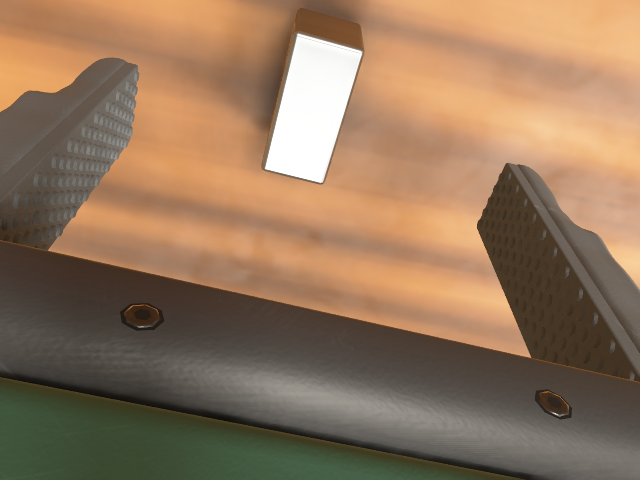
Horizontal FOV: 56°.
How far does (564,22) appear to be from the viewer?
0.242m

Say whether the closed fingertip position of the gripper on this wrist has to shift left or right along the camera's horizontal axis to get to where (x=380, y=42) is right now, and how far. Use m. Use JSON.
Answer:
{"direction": "right", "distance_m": 0.025}

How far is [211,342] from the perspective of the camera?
0.223 feet

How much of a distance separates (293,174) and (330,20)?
0.060 metres

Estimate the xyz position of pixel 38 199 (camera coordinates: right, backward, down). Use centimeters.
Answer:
(-5.3, -11.4, -0.8)

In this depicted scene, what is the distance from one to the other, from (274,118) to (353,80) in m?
0.032

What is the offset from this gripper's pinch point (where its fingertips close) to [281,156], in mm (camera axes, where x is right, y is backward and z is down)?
(-15, -49, -5)

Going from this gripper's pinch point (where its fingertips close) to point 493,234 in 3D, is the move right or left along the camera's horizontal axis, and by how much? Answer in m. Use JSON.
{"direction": "right", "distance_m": 0.052}

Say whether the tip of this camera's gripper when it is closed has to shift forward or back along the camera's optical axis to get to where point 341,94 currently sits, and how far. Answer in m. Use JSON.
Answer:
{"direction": "forward", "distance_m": 0.035}

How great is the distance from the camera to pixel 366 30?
244 mm

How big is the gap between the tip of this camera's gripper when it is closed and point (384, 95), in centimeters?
8.6

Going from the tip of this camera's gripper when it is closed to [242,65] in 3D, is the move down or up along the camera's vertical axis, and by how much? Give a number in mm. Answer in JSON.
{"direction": "up", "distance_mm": 45}

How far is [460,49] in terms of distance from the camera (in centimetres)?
24.8

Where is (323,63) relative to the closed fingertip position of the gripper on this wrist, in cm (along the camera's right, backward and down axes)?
(0.1, -2.9, -3.5)

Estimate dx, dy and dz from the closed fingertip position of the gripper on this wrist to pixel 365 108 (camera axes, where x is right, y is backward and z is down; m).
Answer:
(0.020, -0.077, -0.030)

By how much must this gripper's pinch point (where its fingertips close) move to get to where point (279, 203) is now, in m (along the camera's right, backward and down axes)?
(-0.019, -0.100, 0.010)

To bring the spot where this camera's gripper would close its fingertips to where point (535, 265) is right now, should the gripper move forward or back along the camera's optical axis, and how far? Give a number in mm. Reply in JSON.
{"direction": "back", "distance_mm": 34}

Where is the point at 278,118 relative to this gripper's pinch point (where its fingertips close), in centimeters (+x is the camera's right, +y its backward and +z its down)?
(-1.5, -4.0, -1.8)

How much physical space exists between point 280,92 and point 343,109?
0.93 inches

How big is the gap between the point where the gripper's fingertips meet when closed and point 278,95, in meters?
0.047
